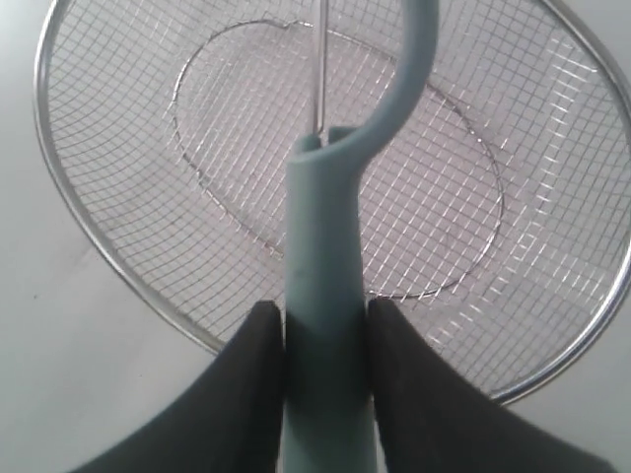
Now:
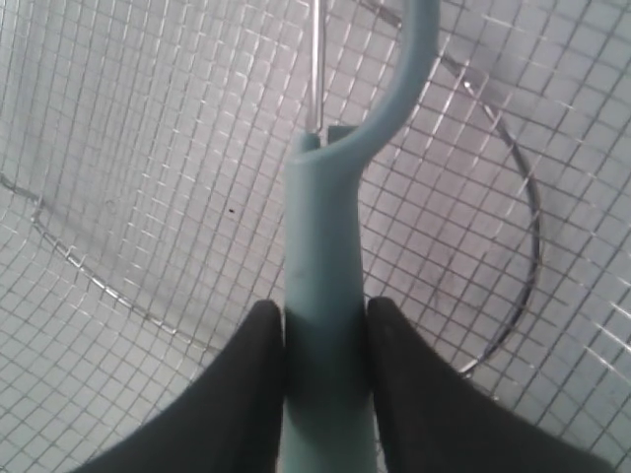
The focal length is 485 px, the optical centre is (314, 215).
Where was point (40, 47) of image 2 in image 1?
[233, 90]
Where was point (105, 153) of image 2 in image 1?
[261, 151]
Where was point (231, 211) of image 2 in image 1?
hidden
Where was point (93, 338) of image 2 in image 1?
[223, 263]
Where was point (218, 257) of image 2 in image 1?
hidden
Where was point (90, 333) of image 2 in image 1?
[222, 260]
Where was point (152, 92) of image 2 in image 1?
[299, 122]
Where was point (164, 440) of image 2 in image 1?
on the gripper
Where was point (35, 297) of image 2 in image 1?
[187, 235]
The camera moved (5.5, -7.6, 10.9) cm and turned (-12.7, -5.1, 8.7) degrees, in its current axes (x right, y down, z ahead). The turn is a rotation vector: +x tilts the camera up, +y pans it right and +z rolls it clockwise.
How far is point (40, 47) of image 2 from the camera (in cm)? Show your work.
Same point in image 1: (233, 90)
Lens distortion: small
Corrected for the turn = (233, 90) rotated by (12.7, 5.1, -8.7) degrees = (244, -19)
Parallax in x = 244 - 40 = 204 px
Pixels from centre = 244 - 314 = -70 px
Depth = (focal length * move right - pixels from centre * move ahead) / parallax = (485 * 5.5 - (-70) * 10.9) / 204 = (2667.5 - (-763)) / 204 = 3430.5 / 204 = 16.8 cm
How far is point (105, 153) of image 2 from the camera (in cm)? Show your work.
Same point in image 1: (261, 151)
Lens distortion: small
Corrected for the turn = (261, 151) rotated by (12.7, 5.1, -8.7) degrees = (285, 44)
Parallax in x = 285 - 105 = 180 px
Pixels from centre = 285 - 314 = -29 px
Depth = (focal length * move right - pixels from centre * move ahead) / parallax = (485 * 5.5 - (-29) * 10.9) / 180 = (2667.5 - (-316.1)) / 180 = 2983.6 / 180 = 16.6 cm
